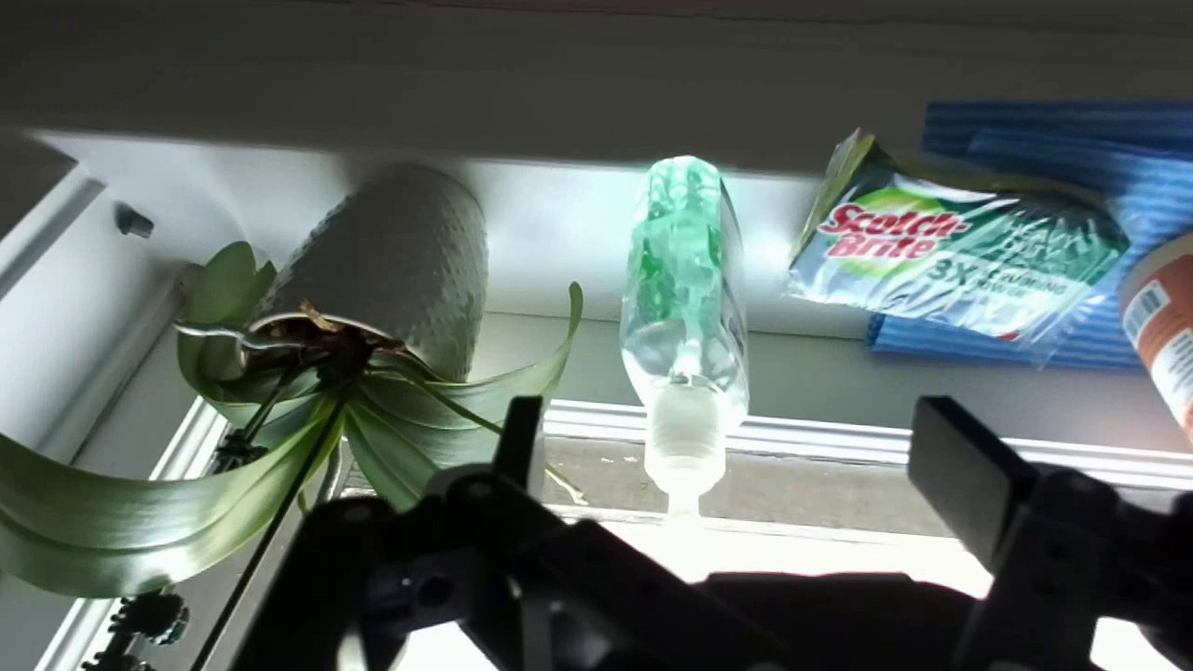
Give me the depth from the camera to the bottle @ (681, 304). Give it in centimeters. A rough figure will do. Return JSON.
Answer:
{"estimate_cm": 24}
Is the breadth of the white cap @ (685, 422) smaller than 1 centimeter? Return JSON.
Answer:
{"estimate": false}
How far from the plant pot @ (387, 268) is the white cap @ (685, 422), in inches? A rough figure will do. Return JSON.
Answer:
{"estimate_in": 5}
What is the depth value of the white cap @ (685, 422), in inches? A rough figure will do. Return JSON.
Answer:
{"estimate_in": 9}
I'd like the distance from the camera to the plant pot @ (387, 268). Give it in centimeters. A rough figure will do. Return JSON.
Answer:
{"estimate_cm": 26}
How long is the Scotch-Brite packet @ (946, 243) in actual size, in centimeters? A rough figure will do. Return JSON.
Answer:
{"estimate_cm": 13}
